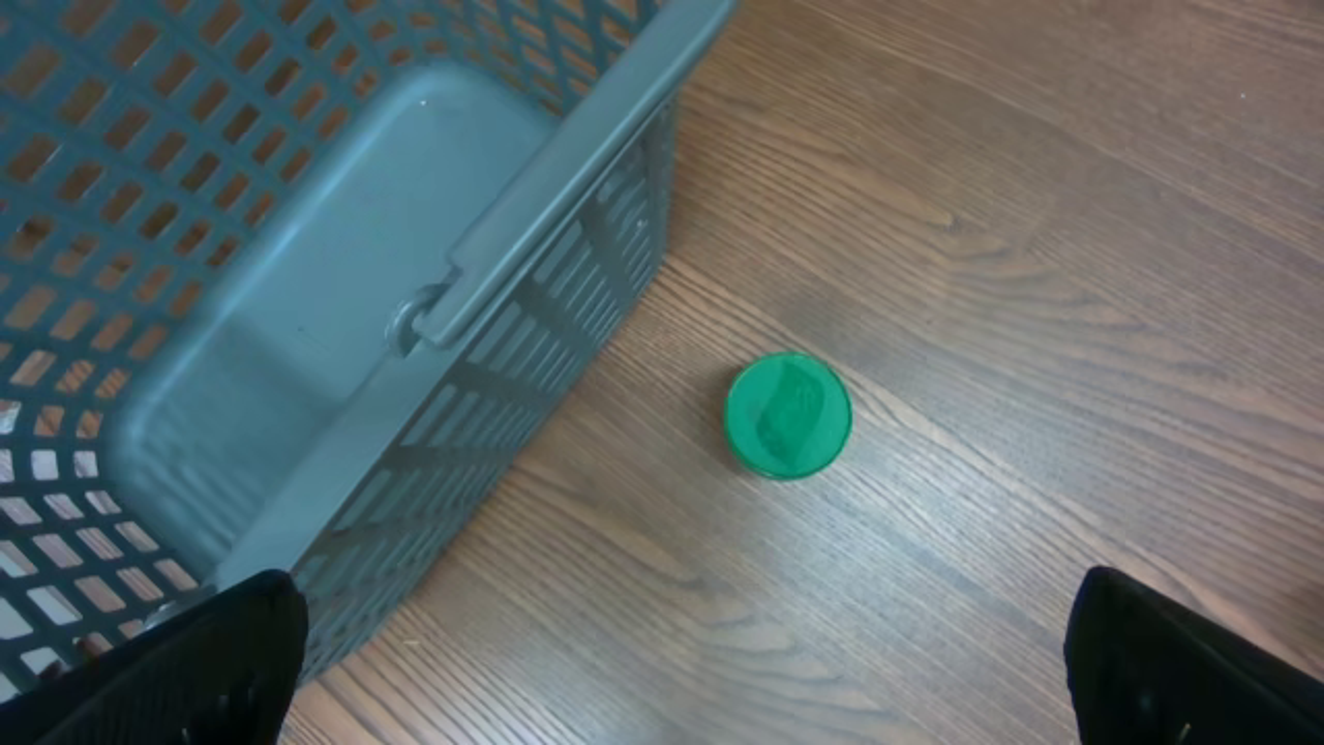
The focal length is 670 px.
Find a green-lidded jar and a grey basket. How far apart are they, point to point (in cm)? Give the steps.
Green-lidded jar: pixel (789, 400), depth ~ 34.8 cm
Grey basket: pixel (334, 197), depth ~ 44.4 cm
Difference in the image plane ~ 31.3 cm
Depth difference = 44.4 - 34.8 = 9.6 cm
Distance = sqrt(difference in the image plane**2 + depth difference**2) = sqrt(31.3**2 + 9.6**2) = 32.7 cm
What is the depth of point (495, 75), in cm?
43.2
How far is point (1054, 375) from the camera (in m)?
0.417
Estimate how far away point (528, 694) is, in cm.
41.6
